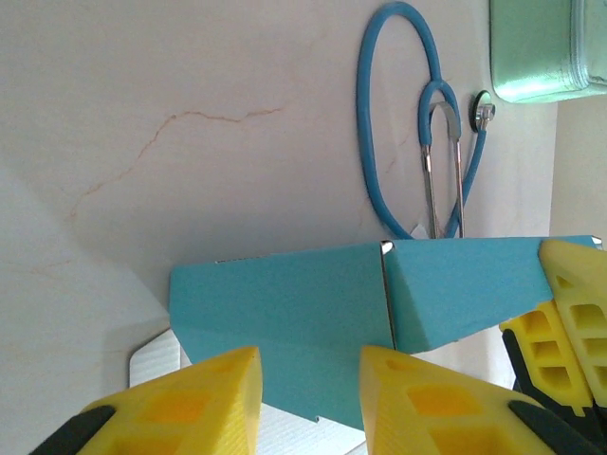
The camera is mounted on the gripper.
In this picture, how far from the camera is the surface at <223, 341>? Roughly is fine.
Answer:
15 cm.
What is the direct line distance between the surface at <223, 341> and the surface at <278, 413>? Roughly is fine.
Answer:
11 cm.
Distance between the surface at <440, 270> and the surface at <418, 81> please
Roughly is fine.
Answer:
27 cm.
Compared to the surface at <440, 270>, how much farther from the lens is the surface at <418, 81>? Roughly is fine.
Answer:
23 cm.
Checking: how far is the surface at <53, 129> from my camera right now? Roughly is fine.
Answer:
14 cm.
